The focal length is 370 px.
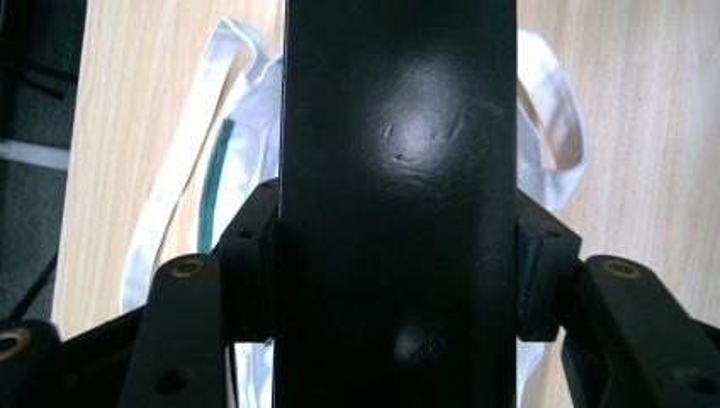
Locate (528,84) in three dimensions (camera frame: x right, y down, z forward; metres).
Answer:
(0.108, -0.075, 0.232)

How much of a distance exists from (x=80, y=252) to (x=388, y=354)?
0.426 meters

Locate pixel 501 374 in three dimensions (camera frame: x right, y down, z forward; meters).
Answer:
(0.030, 0.036, 0.077)

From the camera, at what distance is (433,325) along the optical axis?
0.233 ft

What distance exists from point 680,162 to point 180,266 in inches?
11.28

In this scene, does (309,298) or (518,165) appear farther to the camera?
(518,165)

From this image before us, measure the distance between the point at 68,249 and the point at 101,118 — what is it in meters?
0.142

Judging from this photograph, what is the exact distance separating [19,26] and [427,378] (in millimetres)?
1638

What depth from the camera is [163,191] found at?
33.5cm

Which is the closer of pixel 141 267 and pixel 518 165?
pixel 518 165

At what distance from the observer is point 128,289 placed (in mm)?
324

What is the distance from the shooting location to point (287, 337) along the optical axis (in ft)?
0.237

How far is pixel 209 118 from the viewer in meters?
0.334

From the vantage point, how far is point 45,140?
1.288 metres

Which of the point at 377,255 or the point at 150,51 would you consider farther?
the point at 150,51

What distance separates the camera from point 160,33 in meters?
0.356

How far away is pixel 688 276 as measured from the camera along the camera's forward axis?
0.226m

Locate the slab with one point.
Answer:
(399, 170)
